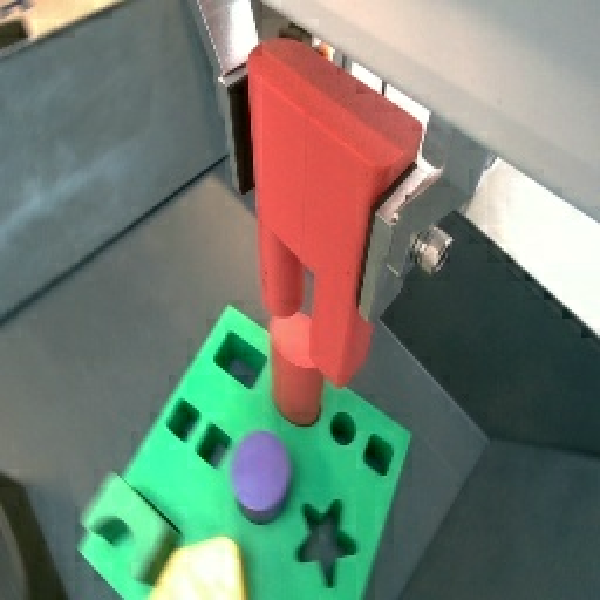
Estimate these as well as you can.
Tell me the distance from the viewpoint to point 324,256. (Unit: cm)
13.7 centimetres
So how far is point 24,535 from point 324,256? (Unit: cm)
37.6 centimetres
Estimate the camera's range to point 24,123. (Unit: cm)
47.3 centimetres
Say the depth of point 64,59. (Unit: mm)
492 millimetres
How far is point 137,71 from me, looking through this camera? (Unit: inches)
21.1 inches
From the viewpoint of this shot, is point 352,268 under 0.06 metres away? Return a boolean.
False
